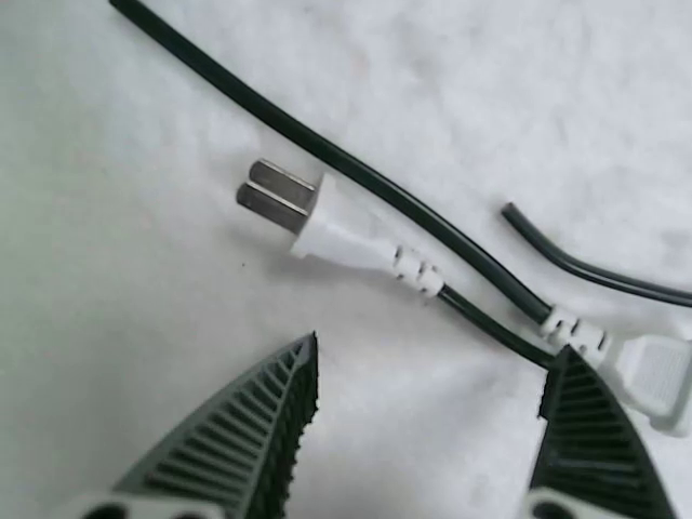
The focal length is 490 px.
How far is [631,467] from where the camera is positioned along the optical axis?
0.081 meters

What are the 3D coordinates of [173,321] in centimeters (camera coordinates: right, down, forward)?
(-4.9, 1.7, 13.9)

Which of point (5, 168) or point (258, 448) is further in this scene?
point (5, 168)

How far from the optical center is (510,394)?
0.134m

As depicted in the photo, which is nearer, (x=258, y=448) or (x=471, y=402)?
(x=258, y=448)

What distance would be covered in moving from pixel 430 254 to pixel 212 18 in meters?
0.078

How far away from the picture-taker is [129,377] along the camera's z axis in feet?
0.478

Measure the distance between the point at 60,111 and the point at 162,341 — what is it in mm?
67

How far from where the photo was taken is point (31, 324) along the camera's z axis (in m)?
0.144

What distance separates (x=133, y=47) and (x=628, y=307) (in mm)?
139

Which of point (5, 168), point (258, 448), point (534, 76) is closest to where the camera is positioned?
point (258, 448)

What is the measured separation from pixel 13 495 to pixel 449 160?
178mm

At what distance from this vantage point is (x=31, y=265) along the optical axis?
0.456ft

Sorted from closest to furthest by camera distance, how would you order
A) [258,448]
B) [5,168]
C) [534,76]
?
[258,448] < [534,76] < [5,168]

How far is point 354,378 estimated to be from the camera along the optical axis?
138 millimetres

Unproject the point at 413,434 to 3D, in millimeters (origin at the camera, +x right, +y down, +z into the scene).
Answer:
(19, 50, 140)

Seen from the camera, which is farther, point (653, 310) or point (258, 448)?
point (653, 310)

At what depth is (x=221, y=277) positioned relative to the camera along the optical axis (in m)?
0.134

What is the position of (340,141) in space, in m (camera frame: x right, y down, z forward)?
(-0.002, -0.030, 0.120)

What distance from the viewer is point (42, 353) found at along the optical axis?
0.147 metres

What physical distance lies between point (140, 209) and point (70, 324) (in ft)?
0.140

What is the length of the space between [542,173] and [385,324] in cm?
5.5

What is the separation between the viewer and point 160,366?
0.144 meters
